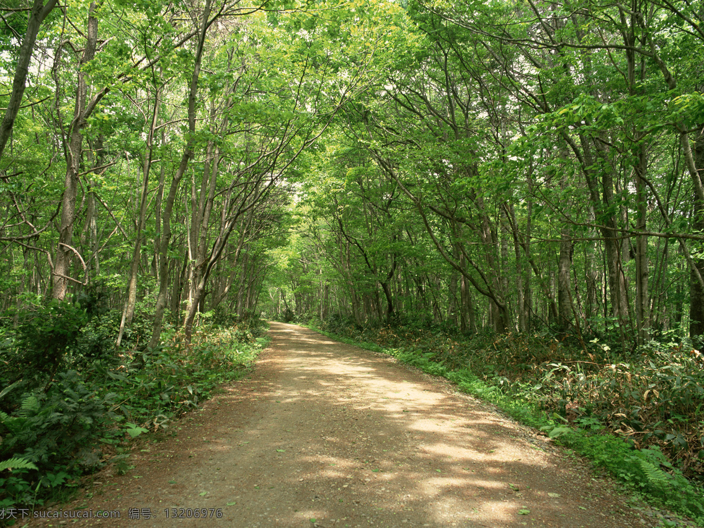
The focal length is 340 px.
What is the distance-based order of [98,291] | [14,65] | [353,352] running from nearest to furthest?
[98,291], [14,65], [353,352]

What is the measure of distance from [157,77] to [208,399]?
5.72 m

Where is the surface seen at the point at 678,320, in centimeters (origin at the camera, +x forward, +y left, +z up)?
(1208, -1137, -197)

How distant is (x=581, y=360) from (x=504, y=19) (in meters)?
8.24

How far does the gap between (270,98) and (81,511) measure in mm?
8095

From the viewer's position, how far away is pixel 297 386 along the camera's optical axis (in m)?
7.50

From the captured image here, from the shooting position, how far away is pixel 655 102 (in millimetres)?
4573

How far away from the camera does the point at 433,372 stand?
9132mm

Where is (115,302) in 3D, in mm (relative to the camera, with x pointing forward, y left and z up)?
(20045, 13951, -2264)

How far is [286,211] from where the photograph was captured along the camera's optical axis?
18.2 m

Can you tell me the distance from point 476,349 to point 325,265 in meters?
14.2

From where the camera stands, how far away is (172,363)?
19.7ft

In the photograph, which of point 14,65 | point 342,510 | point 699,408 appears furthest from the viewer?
point 14,65

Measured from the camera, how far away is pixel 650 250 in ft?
38.9

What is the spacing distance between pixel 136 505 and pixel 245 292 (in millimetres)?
21457

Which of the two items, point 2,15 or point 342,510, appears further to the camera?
point 2,15

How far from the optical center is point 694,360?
5.48 metres

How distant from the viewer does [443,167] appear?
10.2m

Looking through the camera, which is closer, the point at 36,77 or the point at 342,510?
the point at 342,510

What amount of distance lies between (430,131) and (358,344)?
956 centimetres

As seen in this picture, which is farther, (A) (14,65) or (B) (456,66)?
(B) (456,66)

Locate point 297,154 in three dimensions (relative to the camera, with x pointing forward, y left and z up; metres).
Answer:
(8.81, 1.41, 2.82)

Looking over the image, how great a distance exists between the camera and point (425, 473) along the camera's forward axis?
12.1 ft
